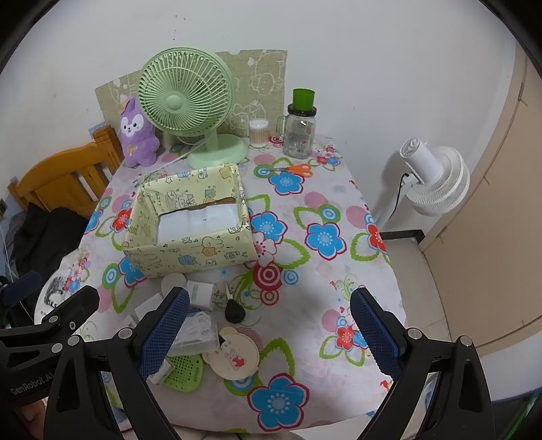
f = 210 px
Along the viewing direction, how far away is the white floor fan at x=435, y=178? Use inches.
20.8

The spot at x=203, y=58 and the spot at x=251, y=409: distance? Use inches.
22.3

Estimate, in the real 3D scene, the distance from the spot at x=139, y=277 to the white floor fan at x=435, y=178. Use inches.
34.6

